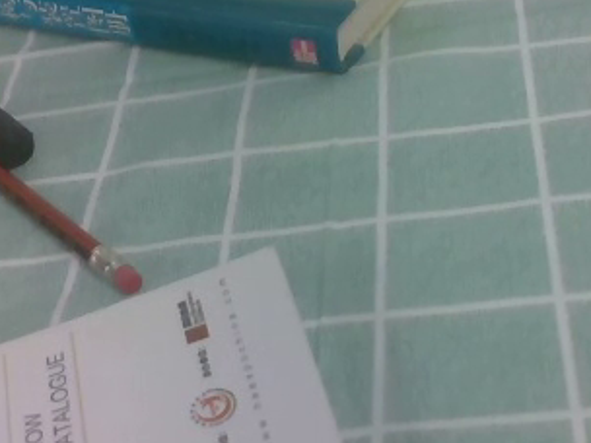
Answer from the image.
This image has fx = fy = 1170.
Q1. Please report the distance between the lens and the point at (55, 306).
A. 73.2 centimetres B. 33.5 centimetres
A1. B.

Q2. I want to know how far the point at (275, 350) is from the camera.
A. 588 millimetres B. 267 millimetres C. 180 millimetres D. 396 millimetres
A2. B.

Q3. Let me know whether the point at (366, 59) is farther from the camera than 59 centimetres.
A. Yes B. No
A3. B.

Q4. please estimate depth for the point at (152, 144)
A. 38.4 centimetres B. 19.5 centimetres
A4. A.

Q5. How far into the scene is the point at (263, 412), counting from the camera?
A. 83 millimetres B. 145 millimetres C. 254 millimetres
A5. C.

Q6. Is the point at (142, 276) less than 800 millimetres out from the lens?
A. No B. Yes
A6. B.

